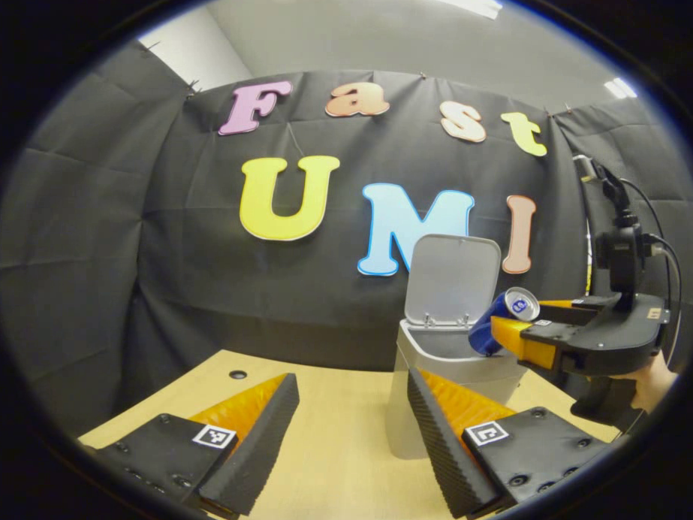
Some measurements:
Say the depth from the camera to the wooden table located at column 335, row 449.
0.356 m

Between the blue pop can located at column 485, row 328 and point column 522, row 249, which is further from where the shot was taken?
point column 522, row 249

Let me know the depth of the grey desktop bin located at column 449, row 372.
0.290 m

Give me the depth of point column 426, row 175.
0.768 m

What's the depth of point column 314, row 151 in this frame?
0.787 m

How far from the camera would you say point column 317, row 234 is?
0.773 m

